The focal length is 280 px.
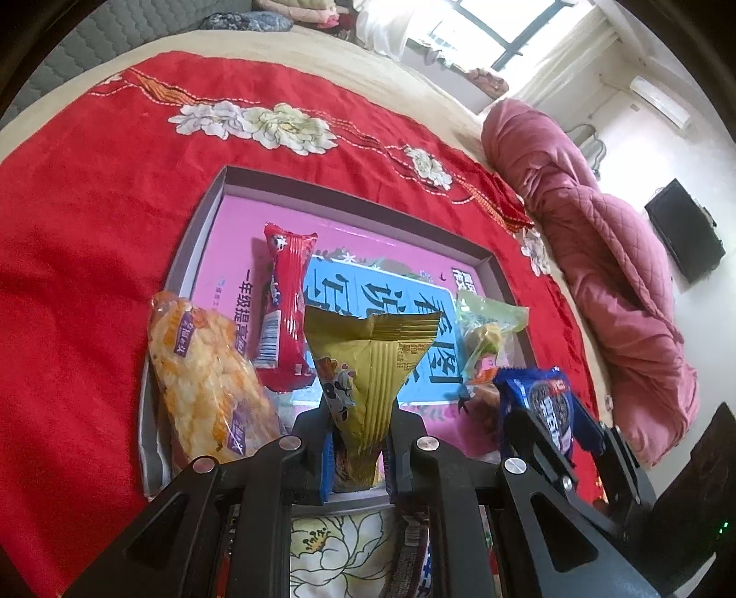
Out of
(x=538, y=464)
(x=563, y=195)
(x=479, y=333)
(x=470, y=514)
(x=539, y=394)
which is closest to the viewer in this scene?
(x=470, y=514)

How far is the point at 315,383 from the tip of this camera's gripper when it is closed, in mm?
43

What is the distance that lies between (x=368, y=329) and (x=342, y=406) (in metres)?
0.024

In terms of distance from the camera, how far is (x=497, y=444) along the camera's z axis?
202mm

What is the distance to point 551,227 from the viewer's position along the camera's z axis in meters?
0.625

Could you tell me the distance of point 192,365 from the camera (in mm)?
92

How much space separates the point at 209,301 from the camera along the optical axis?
0.509 feet

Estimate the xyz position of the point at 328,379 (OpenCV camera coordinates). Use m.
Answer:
(-0.010, 0.019, 0.082)

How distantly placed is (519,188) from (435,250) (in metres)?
0.535

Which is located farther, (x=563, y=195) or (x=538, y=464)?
(x=563, y=195)

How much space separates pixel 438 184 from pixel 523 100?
275.7cm

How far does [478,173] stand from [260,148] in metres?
0.387

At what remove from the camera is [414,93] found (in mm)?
740

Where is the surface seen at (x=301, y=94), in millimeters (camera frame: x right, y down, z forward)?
(-94, -344, 337)

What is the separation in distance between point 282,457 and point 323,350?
0.112 feet

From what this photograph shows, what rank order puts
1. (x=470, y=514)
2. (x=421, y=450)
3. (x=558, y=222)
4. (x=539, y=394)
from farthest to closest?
(x=558, y=222)
(x=539, y=394)
(x=421, y=450)
(x=470, y=514)

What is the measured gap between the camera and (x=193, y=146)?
0.656 ft

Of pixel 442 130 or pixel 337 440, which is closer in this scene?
pixel 337 440

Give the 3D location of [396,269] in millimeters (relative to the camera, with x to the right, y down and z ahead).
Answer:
(30, -40, 249)

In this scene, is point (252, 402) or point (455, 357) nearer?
point (252, 402)

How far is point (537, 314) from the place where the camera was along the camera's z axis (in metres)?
0.354

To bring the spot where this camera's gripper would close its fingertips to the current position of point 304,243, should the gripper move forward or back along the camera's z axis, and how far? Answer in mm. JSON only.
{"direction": "forward", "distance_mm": 50}

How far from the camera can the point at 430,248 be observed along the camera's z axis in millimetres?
287

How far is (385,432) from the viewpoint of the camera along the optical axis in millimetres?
83

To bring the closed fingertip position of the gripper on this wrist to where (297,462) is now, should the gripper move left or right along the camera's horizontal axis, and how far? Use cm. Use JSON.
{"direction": "left", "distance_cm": 1.8}

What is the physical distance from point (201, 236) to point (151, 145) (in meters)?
0.143

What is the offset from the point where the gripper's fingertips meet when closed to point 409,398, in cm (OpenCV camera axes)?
(3.3, 2.2, 5.7)
